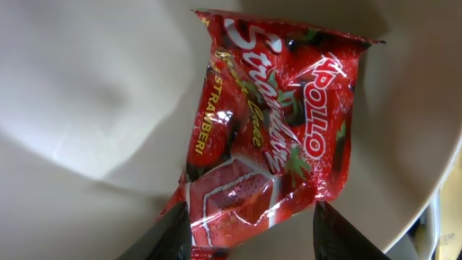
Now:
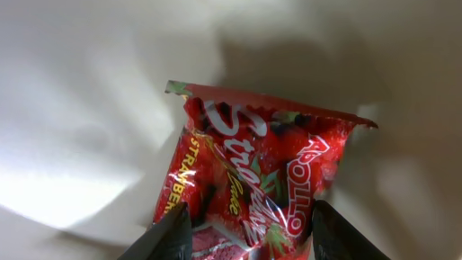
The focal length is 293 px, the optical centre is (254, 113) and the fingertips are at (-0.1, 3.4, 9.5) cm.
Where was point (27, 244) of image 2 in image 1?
[71, 192]
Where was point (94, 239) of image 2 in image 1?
[129, 188]
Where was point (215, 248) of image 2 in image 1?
[241, 179]
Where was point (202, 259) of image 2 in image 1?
[230, 191]
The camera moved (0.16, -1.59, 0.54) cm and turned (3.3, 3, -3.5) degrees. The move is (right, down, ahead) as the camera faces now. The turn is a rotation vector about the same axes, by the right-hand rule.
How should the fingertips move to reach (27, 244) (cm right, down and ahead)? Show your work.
Same point in image 1: (71, 192)
Lens distortion: small
With the camera's turn undone = (71, 192) rotated by (-3.3, -3, 3.5) degrees = (40, 201)
Disparity in y = 201 - 244 = -43 px
Pixels from centre = 201 - 113 = 88 px
Depth = (focal length * move down - pixels from centre * move ahead) / disparity = (293 * (-1.59) - 88 * 0.54) / (-43) = (-465.87 - 47.52) / (-43) = -513.39 / (-43) = 11.9 cm
Right of the camera = (x - centre x) * depth / focal length = (27 - 254) * 11.9 / 293 = -9.2 cm
Down from the camera = (y - centre y) * depth / focal length = (244 - 113) * 11.9 / 293 = 5.3 cm
Offset = (right, down, depth) - fingertips = (-9.2, 5.3, 11.9) - (-0.1, 3.4, 9.5) = (-9.1, 1.9, 2.4) cm
Between the fingers? no
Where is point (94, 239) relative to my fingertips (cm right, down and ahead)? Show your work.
Same point in image 1: (129, 188)
Lens distortion: small
With the camera's turn undone = (129, 188) rotated by (-3.3, -3, 3.5) degrees = (103, 200)
Disparity in y = 200 - 239 = -39 px
Pixels from centre = 200 - 113 = 87 px
Depth = (focal length * move down - pixels from centre * move ahead) / disparity = (293 * (-1.59) - 87 * 0.54) / (-39) = (-465.87 - 46.98) / (-39) = -512.85 / (-39) = 13.2 cm
Right of the camera: about -7.3 cm
Down from the camera: about 5.8 cm
Offset = (right, down, depth) - fingertips = (-7.3, 5.8, 13.2) - (-0.1, 3.4, 9.5) = (-7.2, 2.4, 3.7) cm
Between the fingers? no
